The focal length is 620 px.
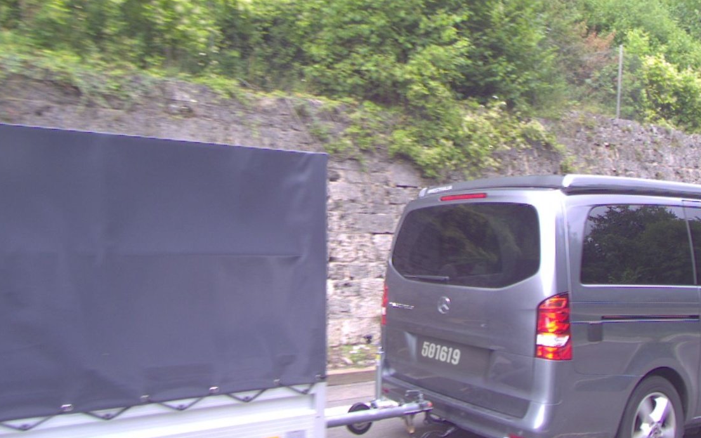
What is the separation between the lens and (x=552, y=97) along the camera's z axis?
479 inches

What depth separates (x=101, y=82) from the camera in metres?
7.01

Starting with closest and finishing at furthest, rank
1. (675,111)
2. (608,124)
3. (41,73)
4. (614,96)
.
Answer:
(41,73)
(608,124)
(614,96)
(675,111)

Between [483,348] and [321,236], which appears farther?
[483,348]

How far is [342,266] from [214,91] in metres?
5.38

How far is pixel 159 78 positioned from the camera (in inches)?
290

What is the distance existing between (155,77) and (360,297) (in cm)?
543

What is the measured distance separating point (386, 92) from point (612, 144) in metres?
5.13

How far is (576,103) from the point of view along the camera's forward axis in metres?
12.2

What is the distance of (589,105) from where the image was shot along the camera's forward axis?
39.1 feet

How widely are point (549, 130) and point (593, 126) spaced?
1374 mm

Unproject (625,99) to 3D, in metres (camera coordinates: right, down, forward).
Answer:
(6.06, -2.51, 13.93)

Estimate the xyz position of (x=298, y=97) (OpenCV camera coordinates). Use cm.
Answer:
(-69, -153, 826)

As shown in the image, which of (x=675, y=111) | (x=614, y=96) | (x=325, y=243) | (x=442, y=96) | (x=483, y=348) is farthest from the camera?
(x=675, y=111)

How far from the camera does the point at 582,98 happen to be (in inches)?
538

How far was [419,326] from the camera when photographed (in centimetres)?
304

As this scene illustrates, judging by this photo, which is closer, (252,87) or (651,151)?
(252,87)

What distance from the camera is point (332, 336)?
293 cm

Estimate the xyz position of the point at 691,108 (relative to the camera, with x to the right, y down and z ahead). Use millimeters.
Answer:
(7583, -2363, 14070)

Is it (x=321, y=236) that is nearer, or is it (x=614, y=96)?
(x=321, y=236)

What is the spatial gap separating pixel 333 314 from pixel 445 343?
0.65 metres

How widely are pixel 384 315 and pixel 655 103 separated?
46.1 ft

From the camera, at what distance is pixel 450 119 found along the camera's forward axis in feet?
31.3
